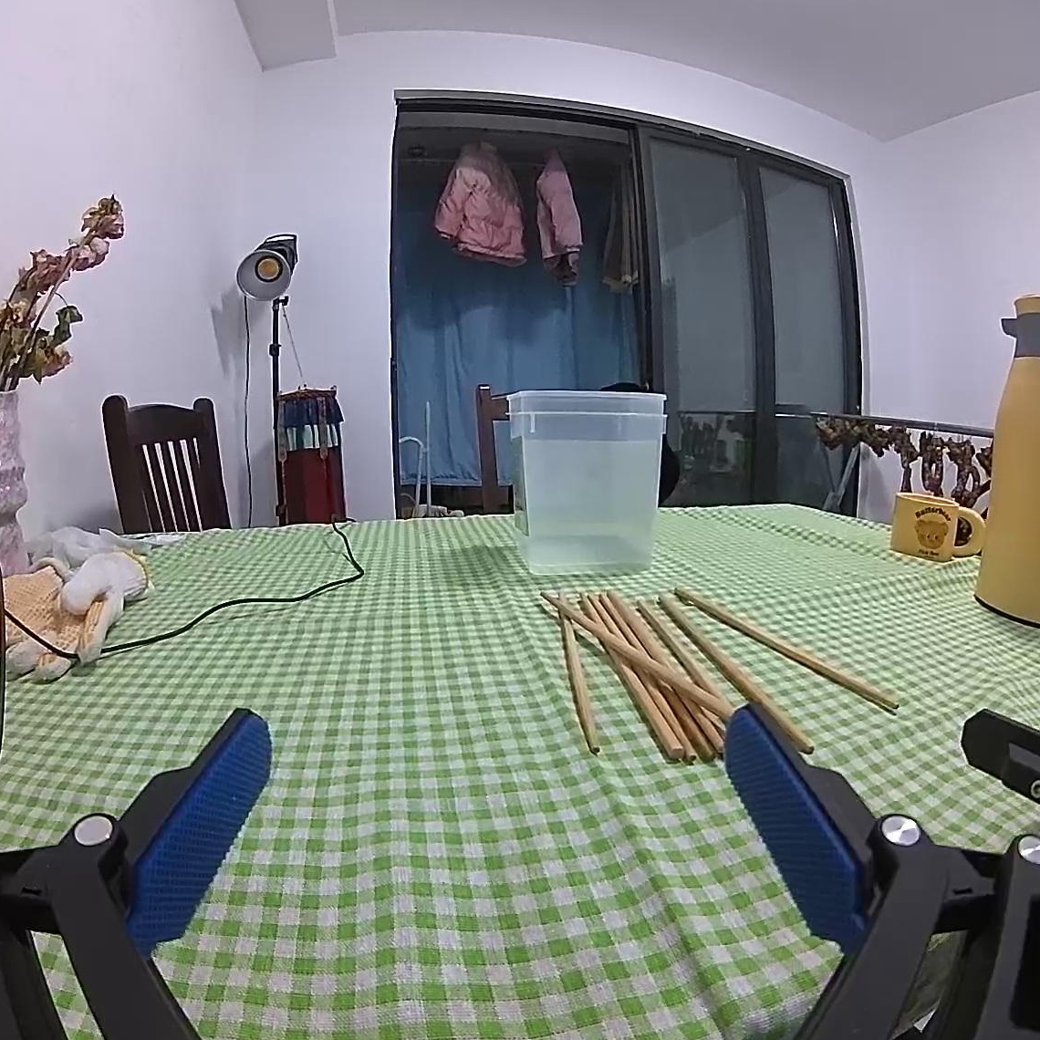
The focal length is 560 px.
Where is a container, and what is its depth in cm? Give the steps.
Location: (587, 452)
Endpoints: (513, 483), (659, 477)
Size in pixels = sqrt((659 - 513)^2 + (483 - 477)^2) = 146 px
True size ≈ 14.4 cm
Depth = focal length * true size / size in pixels = 560 * 14.4 / 146 = 55.2 cm
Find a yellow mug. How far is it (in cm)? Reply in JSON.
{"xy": [927, 522], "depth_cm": 53.4}
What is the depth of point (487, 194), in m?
2.46
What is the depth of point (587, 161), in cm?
245.3
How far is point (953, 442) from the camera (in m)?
1.65
